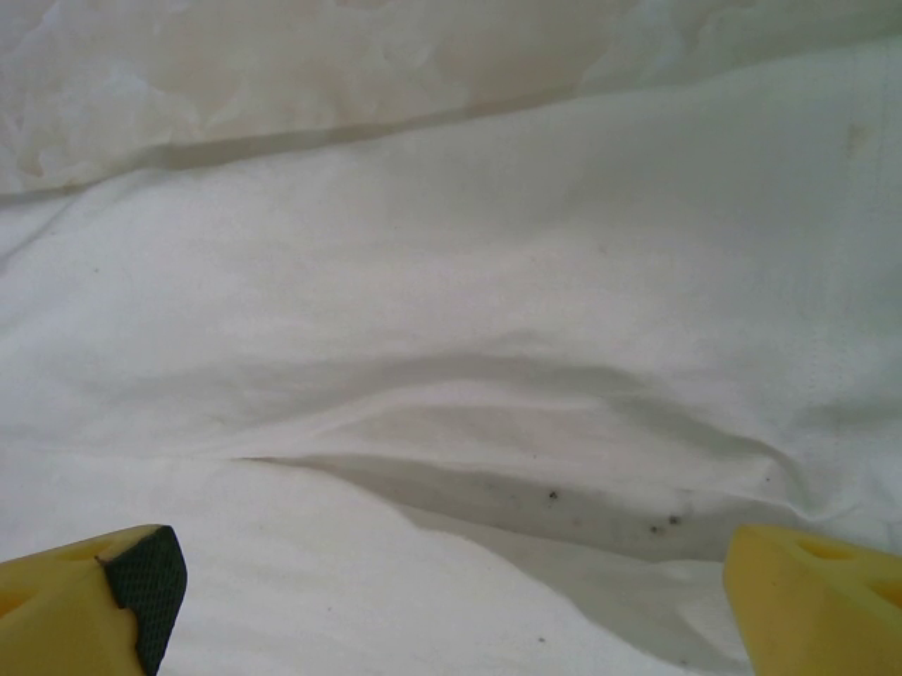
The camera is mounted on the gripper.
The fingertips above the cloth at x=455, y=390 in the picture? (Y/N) N
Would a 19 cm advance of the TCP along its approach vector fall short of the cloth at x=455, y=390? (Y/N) N
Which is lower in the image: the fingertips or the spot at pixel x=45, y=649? the spot at pixel x=45, y=649
